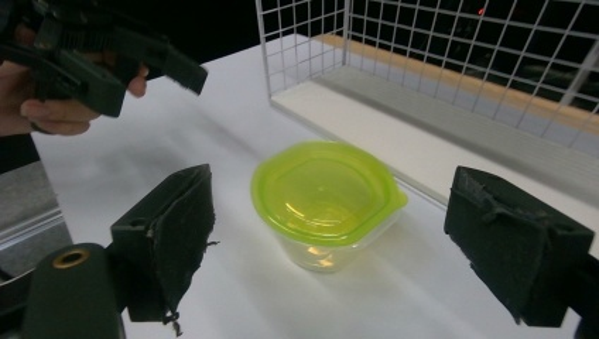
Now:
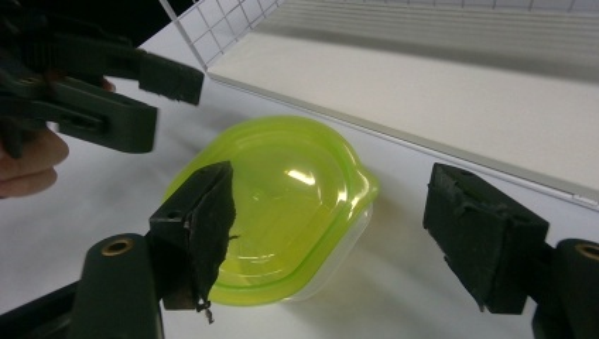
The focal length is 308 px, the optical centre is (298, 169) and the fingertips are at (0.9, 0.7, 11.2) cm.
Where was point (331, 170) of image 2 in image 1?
[374, 186]
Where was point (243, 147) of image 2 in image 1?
[316, 156]
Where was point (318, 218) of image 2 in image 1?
[358, 214]
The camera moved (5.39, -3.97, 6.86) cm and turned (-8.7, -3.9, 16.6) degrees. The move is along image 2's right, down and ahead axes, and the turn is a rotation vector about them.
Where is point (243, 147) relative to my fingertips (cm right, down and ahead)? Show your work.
In image 1: (316, 156)
Lens distortion: small
Corrected for the turn = (316, 156) rotated by (8.7, 3.9, -16.6) degrees = (326, 101)
Shift in x = 326 - 243 = 83 px
Pixels from centre = 326 - 298 = 28 px
Depth = (focal length * move right - pixels from centre * move ahead) / shift = (308 * 5.39 - 28 * 6.86) / 83 = (1660.12 - 192.08) / 83 = 1468.04 / 83 = 17.7 cm
Right of the camera = (x - centre x) * depth / focal length = (243 - 298) * 17.7 / 308 = -3.2 cm
Down from the camera = (y - centre y) * depth / focal length = (147 - 169) * 17.7 / 308 = -1.3 cm
Offset = (right, down, depth) - fingertips = (-3.2, -1.3, 17.7) - (0.9, 0.7, 11.2) = (-4.1, -2.0, 6.5) cm
If I closed now, would that point be between the fingertips? no
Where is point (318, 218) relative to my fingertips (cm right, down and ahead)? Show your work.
In image 1: (358, 214)
Lens distortion: small
Corrected for the turn = (358, 214) rotated by (8.7, 3.9, -16.6) degrees = (383, 146)
Shift in y = 146 - 218 = -72 px
Pixels from centre = 146 - 169 = -23 px
Depth = (focal length * move down - pixels from centre * move ahead) / shift = (308 * (-3.97) - (-23) * 6.86) / (-72) = (-1222.76 - (-157.78)) / (-72) = -1064.98 / (-72) = 14.8 cm
Right of the camera = (x - centre x) * depth / focal length = (318 - 298) * 14.8 / 308 = 1.0 cm
Down from the camera = (y - centre y) * depth / focal length = (218 - 169) * 14.8 / 308 = 2.4 cm
Offset = (right, down, depth) - fingertips = (1.0, 2.4, 14.8) - (0.9, 0.7, 11.2) = (0.1, 1.7, 3.6) cm
If I closed now, would that point be between the fingertips? no
